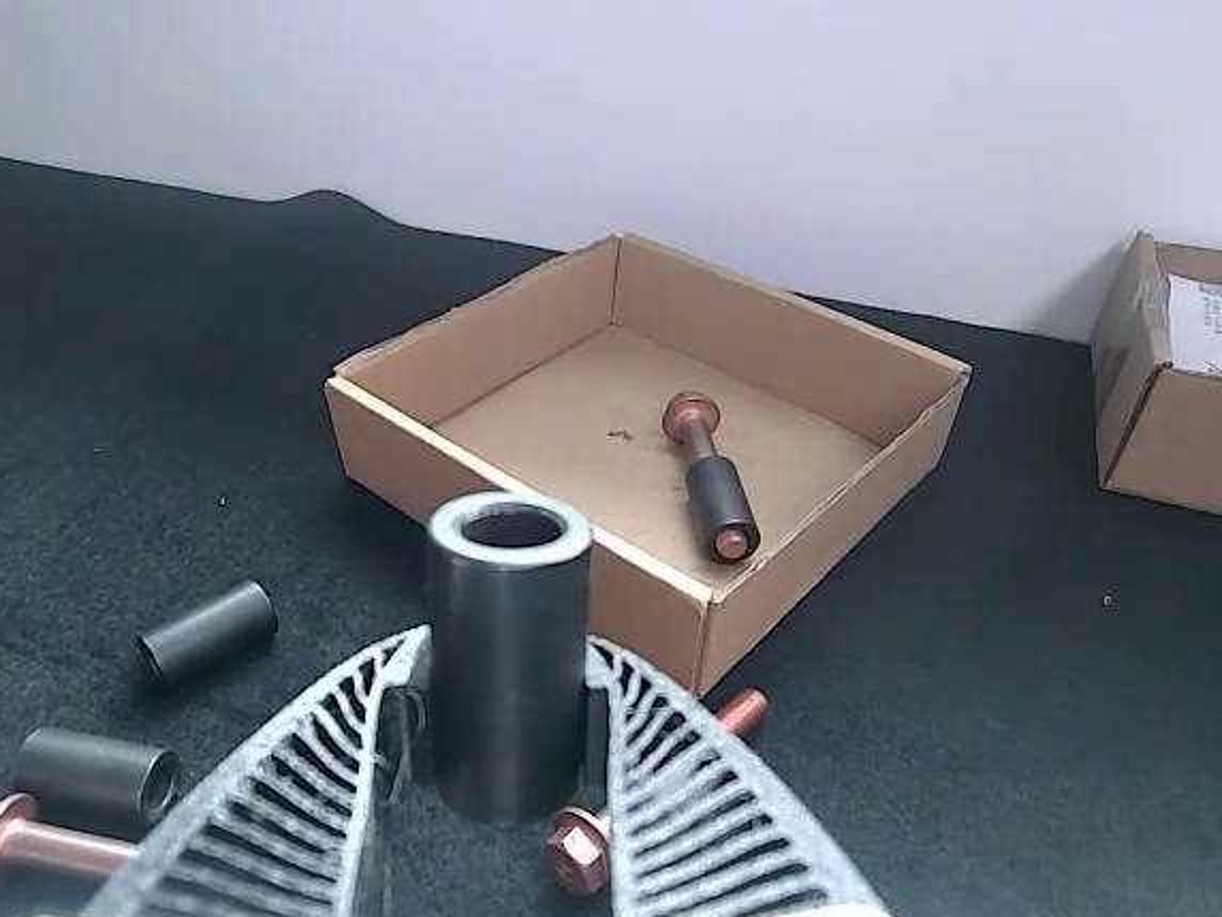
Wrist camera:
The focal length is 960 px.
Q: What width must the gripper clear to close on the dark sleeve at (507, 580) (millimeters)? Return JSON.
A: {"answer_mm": 19}
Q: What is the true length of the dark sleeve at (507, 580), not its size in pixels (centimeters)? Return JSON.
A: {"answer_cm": 4.2}
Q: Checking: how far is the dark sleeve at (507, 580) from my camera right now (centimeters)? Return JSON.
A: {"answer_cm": 11.1}
